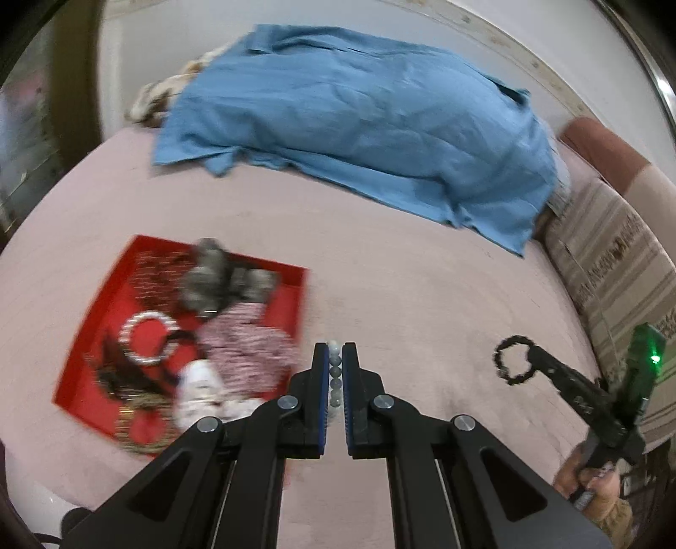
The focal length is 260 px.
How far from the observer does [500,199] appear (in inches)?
21.88

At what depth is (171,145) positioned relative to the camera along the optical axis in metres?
0.413

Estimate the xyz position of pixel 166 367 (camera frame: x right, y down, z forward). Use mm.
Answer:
(-163, 81, 202)

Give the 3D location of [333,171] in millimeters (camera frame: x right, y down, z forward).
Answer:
(-5, -233, 508)

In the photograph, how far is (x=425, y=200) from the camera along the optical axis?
54.3cm

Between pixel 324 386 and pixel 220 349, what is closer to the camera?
pixel 324 386

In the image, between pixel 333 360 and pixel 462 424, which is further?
pixel 333 360

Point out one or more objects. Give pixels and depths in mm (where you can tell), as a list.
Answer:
- red tray (95, 321)
- blue cloth (359, 118): 441 mm
- striped pillow (613, 262)
- pearl bracelet (127, 334)

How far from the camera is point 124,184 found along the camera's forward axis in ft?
1.158

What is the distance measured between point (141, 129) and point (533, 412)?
1075mm

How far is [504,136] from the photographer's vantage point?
435 mm

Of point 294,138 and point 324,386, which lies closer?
point 324,386

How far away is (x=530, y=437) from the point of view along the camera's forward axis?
0.810ft

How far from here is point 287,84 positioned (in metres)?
0.447

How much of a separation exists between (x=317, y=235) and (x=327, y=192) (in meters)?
0.136

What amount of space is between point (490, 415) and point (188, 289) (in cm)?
39.0

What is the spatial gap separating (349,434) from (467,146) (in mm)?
593

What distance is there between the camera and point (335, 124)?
0.449m
